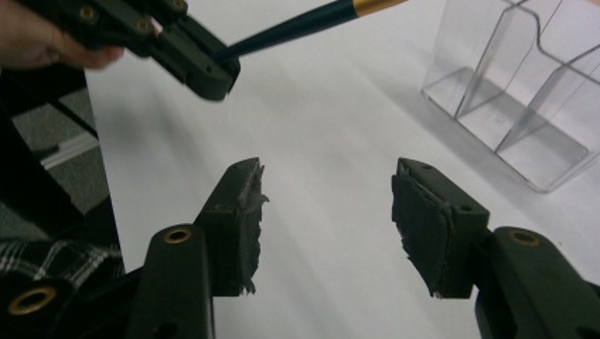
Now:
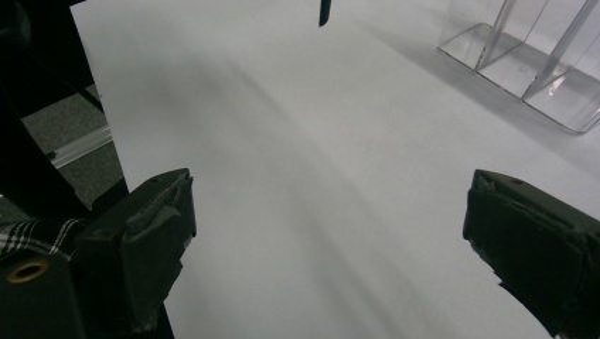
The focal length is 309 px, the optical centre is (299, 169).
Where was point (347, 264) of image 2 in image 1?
[311, 310]
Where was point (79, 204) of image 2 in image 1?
[76, 212]
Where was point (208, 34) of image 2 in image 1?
hidden
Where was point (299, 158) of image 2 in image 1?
[277, 198]
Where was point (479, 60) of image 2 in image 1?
[459, 106]
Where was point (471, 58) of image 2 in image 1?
[452, 104]
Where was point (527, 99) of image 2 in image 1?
[500, 152]
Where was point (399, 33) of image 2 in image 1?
[386, 72]
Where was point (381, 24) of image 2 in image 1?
[370, 61]
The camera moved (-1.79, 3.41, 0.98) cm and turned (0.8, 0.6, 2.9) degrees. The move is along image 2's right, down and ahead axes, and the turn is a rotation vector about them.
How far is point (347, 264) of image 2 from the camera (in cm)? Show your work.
In image 1: (311, 310)
Lens distortion: small
Without the rotation = (311, 310) rotated by (-0.8, -0.6, -2.9) degrees = (315, 314)
Disparity in y = 314 − 264 = 50 px
Pixels from centre = 314 − 169 = 145 px
Depth = (focal length × move down − pixels from centre × move ahead) / disparity = (309 × 3.41 − 145 × 0.98) / 50 = (1053.69 − 142.1) / 50 = 911.59 / 50 = 18.2 cm
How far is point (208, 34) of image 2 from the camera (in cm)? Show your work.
In image 1: hidden, so can't triangulate
Estimated depth ≈ 32.1 cm
